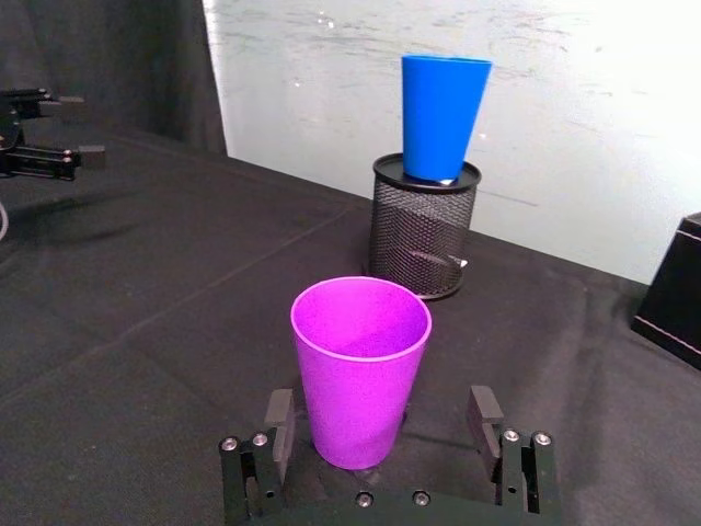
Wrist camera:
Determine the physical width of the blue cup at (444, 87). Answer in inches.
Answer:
I'd say 2.0 in.
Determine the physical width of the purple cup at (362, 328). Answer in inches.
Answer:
I'd say 2.1 in.
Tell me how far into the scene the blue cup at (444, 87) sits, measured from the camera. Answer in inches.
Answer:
Its depth is about 11.2 in.
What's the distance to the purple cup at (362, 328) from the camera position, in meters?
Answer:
About 0.235 m from the camera.
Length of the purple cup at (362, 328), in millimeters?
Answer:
Best guess, 92 mm.
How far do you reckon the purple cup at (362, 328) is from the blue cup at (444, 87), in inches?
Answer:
I'd say 6.6 in.
